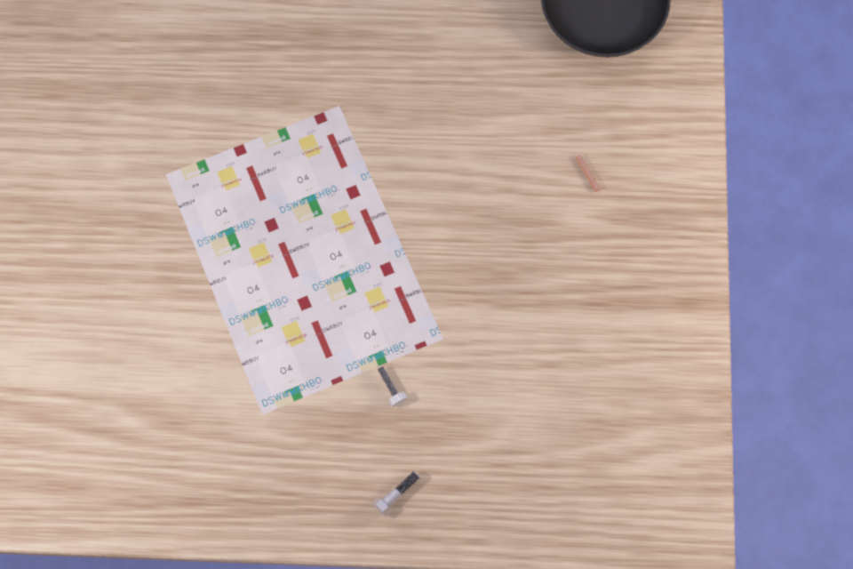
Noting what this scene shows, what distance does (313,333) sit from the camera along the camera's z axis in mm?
1522

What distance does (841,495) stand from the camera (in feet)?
7.418

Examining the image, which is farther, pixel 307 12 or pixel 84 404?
pixel 307 12

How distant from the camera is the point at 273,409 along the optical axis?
1.499 metres

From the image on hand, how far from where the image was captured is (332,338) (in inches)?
59.87

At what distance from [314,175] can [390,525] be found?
399mm

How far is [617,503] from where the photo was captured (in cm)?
146.9

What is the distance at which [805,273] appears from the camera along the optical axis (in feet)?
7.763

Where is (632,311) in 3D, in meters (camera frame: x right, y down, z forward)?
(0.223, 0.029, 1.528)

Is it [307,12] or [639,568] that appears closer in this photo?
[639,568]

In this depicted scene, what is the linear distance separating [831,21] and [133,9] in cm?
137.4

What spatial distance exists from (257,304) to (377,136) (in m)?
0.235

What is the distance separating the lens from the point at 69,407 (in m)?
1.501

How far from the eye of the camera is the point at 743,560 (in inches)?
87.91

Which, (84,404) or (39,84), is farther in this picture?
(39,84)

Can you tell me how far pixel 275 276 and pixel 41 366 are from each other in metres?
0.268

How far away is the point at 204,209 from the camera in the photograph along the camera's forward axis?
156.3cm

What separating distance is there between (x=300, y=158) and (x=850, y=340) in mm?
1156

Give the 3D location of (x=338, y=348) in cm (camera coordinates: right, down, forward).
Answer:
(-9.5, 6.9, 151.8)

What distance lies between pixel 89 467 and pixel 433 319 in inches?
15.62

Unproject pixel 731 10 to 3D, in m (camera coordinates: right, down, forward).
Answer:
(0.543, -0.488, 2.504)
